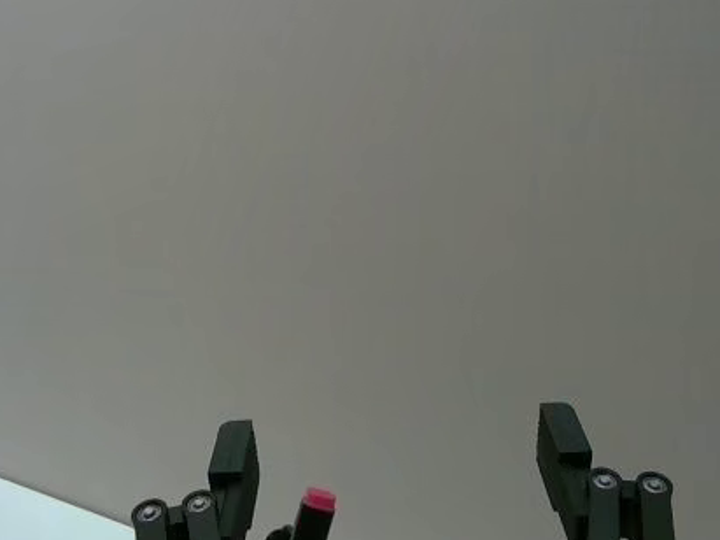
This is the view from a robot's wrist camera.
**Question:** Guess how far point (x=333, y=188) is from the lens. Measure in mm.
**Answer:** roughly 367 millimetres

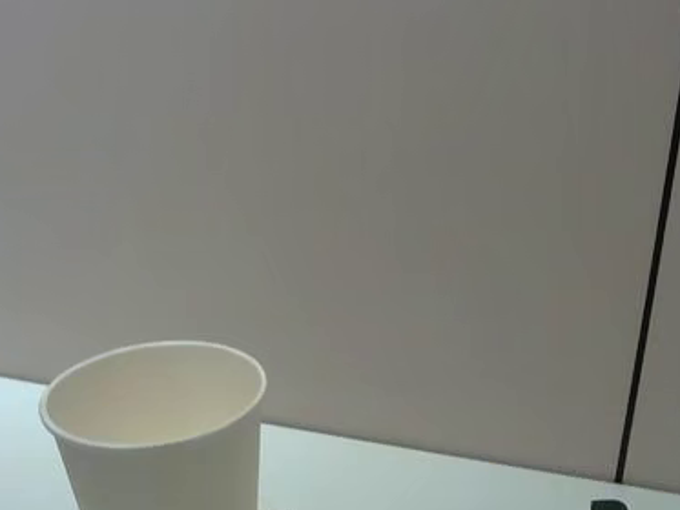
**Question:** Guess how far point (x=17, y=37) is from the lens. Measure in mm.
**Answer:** roughly 464 millimetres

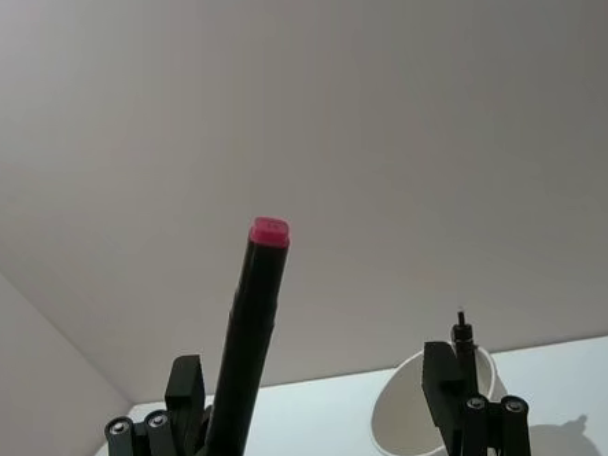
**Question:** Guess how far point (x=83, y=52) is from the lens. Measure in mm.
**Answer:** roughly 486 millimetres

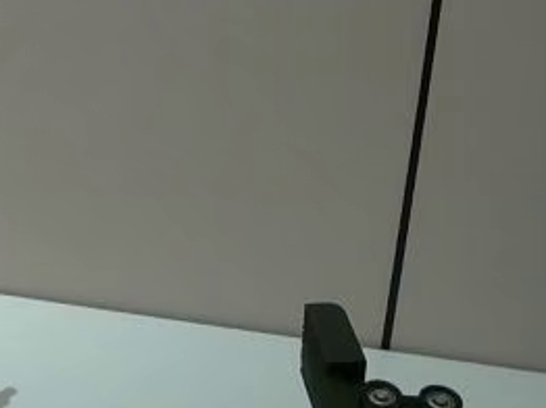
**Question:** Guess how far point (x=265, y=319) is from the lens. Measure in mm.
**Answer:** roughly 448 millimetres

